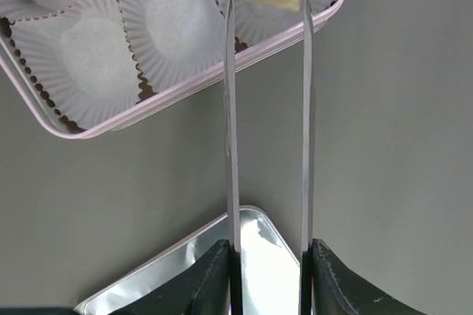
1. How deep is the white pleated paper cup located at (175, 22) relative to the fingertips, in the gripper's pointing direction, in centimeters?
About 15 centimeters.
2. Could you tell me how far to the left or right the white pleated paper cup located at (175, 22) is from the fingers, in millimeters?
Left by 60 millimeters.
